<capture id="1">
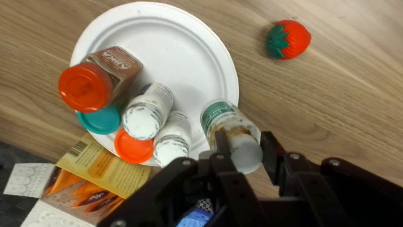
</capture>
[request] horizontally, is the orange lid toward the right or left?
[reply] left
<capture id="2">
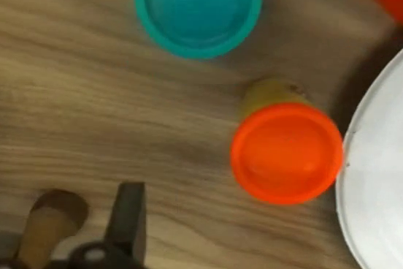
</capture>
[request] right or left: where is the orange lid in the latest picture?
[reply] right
